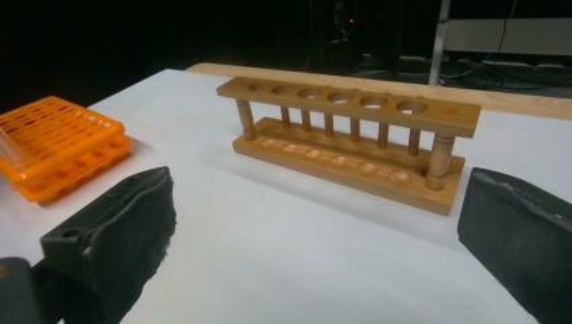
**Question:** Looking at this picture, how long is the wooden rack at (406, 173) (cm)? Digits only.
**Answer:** 25.3

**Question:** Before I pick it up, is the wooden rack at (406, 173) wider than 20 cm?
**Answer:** No.

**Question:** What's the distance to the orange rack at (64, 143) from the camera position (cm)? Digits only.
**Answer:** 34.6

